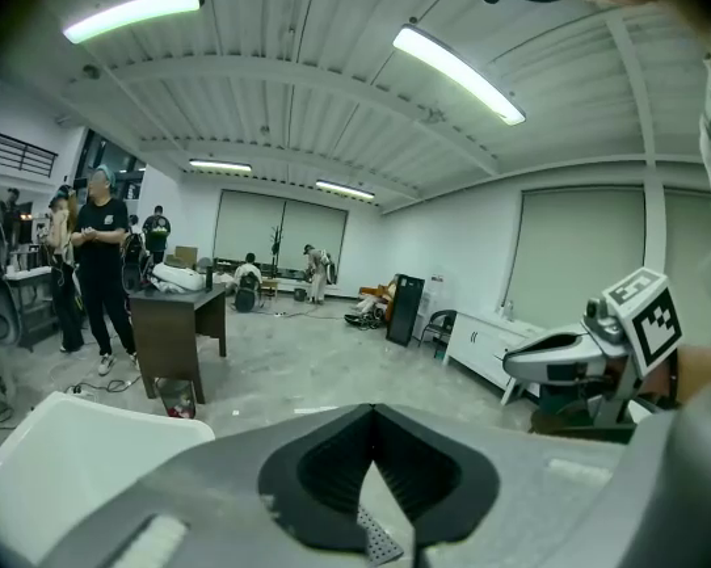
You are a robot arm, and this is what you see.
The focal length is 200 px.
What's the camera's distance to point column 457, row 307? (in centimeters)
280.0 cm

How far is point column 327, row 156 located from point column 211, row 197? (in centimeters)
293.5 cm

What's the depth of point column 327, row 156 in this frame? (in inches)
123.5 in

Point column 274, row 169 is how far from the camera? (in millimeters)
3737 mm

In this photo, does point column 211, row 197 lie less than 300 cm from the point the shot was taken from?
No

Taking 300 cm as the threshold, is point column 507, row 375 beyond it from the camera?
No

